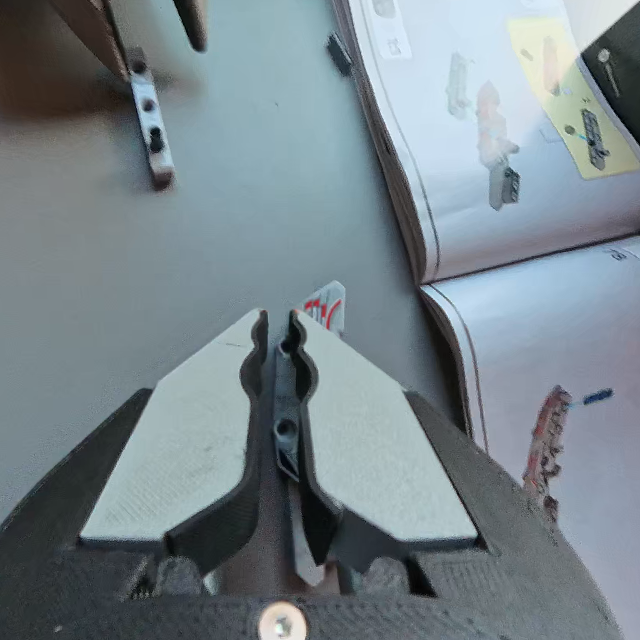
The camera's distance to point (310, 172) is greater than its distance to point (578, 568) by 12.0 centimetres.
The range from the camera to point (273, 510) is 15.0 centimetres.
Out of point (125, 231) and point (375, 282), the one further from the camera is point (375, 282).
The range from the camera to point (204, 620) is 4.6 centimetres.
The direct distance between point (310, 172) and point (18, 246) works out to 12.0 centimetres.
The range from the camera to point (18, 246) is 14.0 centimetres.
